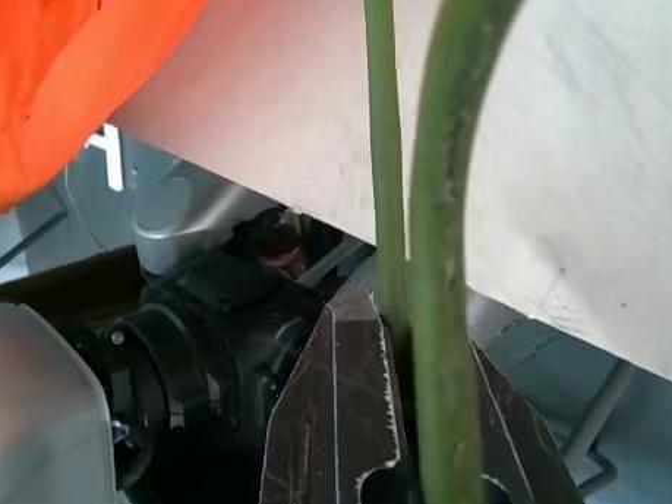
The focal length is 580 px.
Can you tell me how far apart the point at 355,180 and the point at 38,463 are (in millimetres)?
203

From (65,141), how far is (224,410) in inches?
7.89

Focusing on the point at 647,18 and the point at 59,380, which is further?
the point at 59,380

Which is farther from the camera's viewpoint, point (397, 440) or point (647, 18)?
point (647, 18)

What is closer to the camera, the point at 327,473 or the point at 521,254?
the point at 327,473

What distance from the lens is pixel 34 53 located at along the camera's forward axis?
0.915 ft

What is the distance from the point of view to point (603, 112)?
125 millimetres

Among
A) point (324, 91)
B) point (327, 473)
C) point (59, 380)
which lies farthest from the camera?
point (59, 380)

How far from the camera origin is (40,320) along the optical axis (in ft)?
1.099

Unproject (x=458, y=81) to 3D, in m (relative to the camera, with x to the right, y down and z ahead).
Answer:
(0.014, -0.020, 0.068)

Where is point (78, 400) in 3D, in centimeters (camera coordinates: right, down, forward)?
(-12.7, 7.4, 28.6)

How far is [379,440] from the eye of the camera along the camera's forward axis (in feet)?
0.202

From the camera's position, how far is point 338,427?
64 mm

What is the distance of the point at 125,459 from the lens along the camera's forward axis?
33.5 centimetres

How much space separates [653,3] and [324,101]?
0.306 feet

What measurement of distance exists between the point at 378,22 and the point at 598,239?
0.230 ft

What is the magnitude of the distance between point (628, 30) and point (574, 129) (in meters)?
0.022

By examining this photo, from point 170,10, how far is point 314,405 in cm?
16.2

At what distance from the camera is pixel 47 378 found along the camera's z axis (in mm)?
290

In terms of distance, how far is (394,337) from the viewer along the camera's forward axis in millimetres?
84

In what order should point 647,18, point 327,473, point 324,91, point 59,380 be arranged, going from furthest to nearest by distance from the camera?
point 59,380 > point 324,91 > point 647,18 > point 327,473

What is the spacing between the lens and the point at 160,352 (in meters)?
0.356

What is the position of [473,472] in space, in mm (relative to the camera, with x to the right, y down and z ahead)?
(14, 23, 60)
